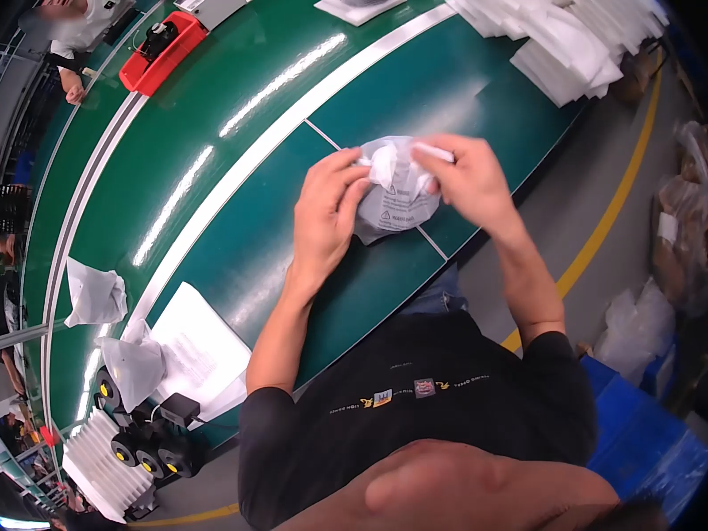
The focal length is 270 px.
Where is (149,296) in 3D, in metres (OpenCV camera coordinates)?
(-0.463, 0.069, 0.487)

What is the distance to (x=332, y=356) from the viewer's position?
453 mm

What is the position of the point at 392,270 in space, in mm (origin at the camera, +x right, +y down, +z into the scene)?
(64, 8, 446)

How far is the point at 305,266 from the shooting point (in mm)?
314

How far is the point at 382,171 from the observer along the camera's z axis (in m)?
0.287

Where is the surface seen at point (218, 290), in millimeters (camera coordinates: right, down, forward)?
(-258, 47, 471)

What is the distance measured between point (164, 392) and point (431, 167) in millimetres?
733

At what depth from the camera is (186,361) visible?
49.1 cm

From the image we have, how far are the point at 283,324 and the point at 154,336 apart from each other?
16.25 inches

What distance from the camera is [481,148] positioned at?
232 mm

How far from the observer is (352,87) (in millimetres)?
427

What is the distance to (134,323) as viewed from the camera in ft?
1.606

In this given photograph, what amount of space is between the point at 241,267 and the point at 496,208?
0.419 metres

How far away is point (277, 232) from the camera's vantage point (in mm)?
459

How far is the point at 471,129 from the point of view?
1.656 ft
